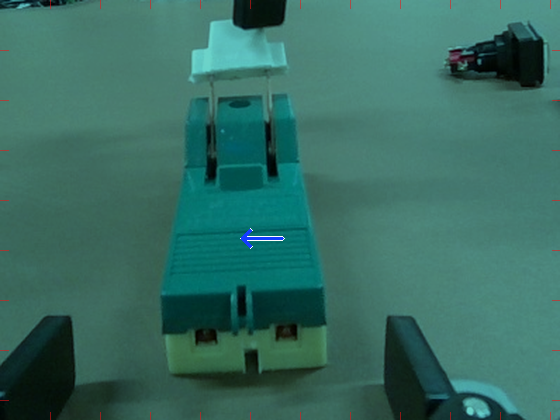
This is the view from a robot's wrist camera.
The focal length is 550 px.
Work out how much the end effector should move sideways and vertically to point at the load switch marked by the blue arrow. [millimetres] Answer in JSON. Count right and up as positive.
{"right_mm": 4, "up_mm": 35}

